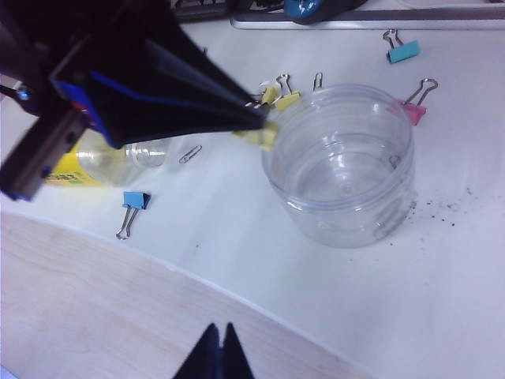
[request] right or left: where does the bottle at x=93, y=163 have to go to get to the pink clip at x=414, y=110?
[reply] right
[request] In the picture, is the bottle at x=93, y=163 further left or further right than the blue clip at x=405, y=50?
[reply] left
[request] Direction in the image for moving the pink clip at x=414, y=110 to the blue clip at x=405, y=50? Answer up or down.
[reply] up
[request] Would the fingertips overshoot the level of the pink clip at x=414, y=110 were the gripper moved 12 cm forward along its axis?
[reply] nope
